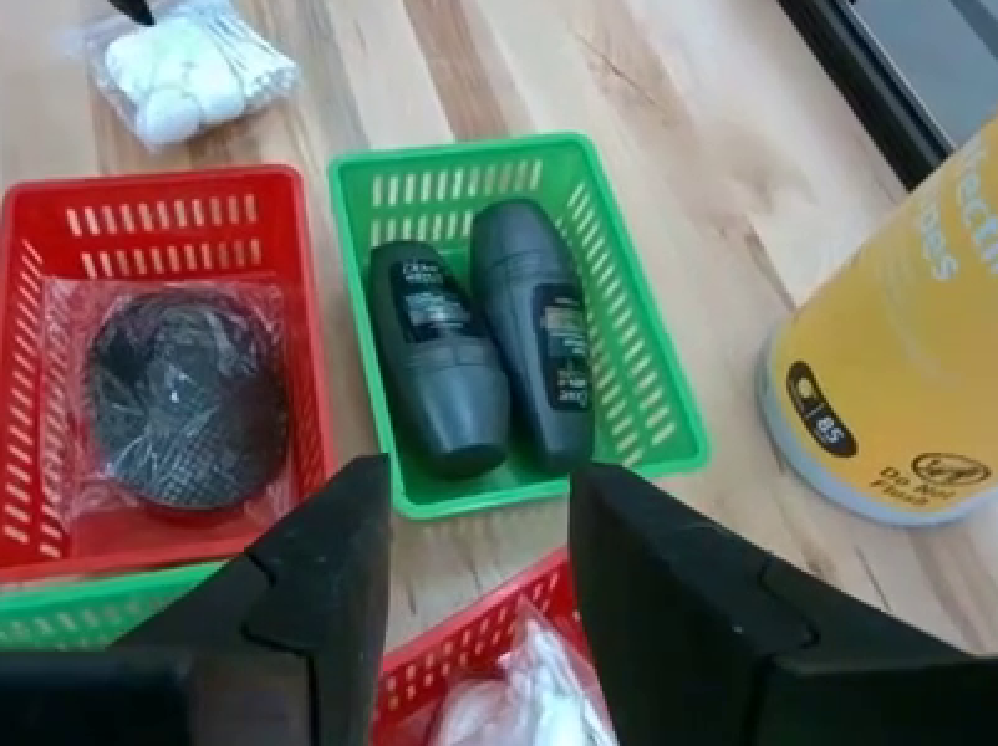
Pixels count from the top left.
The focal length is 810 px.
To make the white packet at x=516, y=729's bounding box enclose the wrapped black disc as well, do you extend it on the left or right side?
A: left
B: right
A
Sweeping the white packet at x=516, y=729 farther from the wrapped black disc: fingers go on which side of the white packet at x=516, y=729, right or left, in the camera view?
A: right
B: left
B
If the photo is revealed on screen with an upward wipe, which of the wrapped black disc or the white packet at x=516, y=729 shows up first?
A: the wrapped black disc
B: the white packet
B
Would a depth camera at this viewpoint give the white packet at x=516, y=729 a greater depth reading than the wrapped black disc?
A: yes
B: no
B
